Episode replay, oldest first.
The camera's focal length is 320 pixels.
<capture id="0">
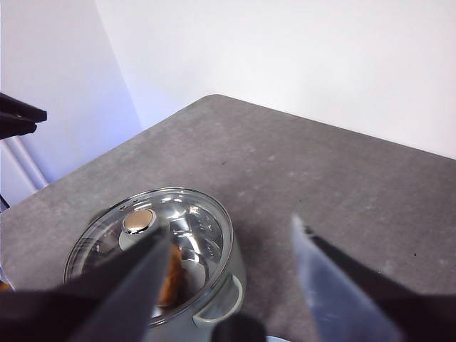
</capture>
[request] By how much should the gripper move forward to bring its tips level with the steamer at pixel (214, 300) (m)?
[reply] about 0.199 meters
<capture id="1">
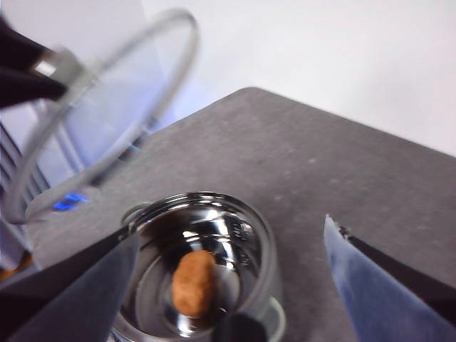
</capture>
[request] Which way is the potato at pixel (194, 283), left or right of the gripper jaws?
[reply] left
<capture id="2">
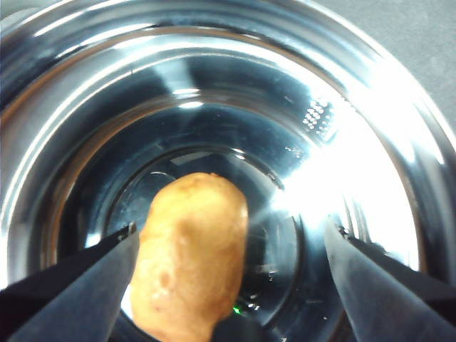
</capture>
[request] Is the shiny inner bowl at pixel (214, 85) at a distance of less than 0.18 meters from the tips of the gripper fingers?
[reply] yes
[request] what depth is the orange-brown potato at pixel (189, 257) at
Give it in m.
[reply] about 0.143 meters
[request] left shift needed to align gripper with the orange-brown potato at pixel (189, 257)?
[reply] yes
